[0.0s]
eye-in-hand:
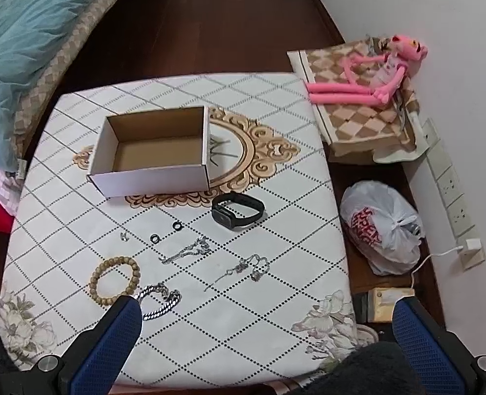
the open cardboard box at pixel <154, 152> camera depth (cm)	50.4
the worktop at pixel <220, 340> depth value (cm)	36.0
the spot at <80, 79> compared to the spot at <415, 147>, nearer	spot at <415, 147>
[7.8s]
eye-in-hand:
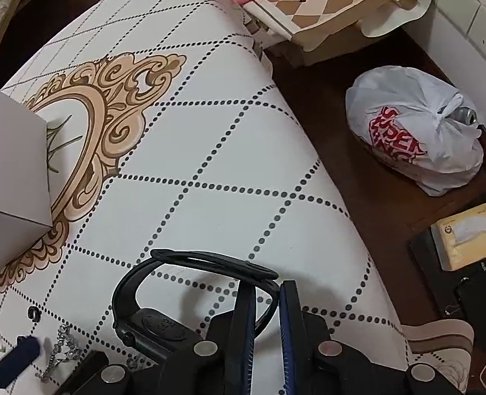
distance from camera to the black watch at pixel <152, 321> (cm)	12.0
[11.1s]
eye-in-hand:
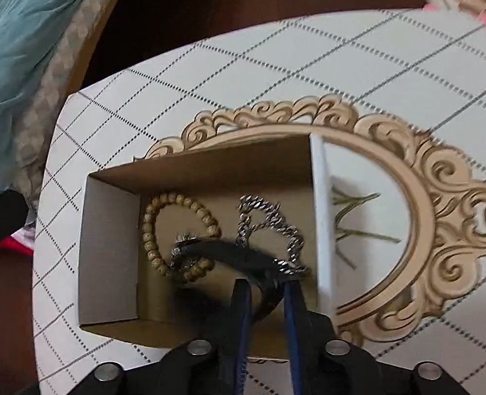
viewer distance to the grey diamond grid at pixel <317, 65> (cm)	24.6
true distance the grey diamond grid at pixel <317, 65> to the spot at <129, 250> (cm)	23.3
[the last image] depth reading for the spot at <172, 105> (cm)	29.5
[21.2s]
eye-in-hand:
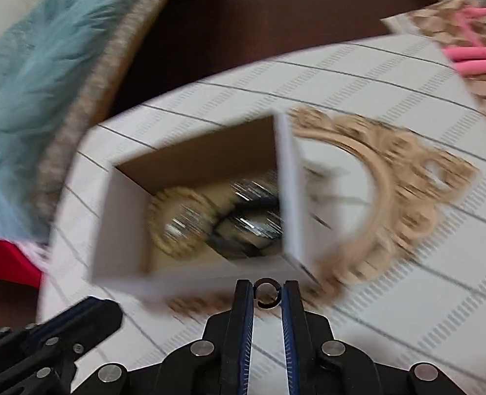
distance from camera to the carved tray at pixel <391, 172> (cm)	23.3
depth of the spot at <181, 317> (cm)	24.8
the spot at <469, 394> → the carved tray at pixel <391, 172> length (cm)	19.0
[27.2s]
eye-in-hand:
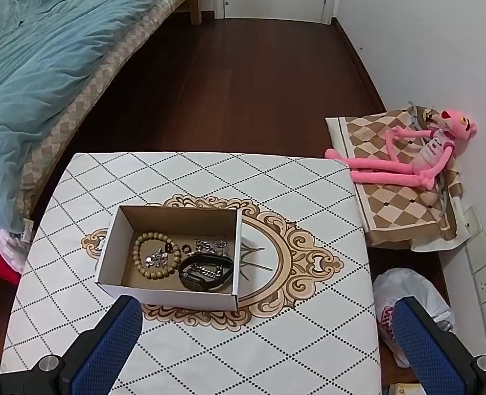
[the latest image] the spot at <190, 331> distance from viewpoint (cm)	36.7
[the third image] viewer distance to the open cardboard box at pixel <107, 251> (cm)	22.7
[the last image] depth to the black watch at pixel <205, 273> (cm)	41.3
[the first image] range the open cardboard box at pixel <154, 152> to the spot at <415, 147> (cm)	72.7
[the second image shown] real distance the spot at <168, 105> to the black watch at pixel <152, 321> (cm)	14.7
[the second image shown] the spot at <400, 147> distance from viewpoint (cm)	41.9
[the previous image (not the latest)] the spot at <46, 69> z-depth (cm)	53.2
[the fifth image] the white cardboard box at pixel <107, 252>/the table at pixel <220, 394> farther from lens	white cardboard box
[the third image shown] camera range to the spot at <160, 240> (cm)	25.6
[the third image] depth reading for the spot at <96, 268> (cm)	21.3
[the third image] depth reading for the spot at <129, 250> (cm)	25.1
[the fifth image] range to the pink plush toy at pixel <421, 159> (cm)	75.8
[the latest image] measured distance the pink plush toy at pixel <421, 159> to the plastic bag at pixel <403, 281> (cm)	35.7
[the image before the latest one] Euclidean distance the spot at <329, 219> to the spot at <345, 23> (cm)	116.2
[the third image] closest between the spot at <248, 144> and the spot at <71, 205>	spot at <248, 144>
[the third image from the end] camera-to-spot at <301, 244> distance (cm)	21.0
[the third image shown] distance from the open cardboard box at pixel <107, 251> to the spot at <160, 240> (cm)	4.9
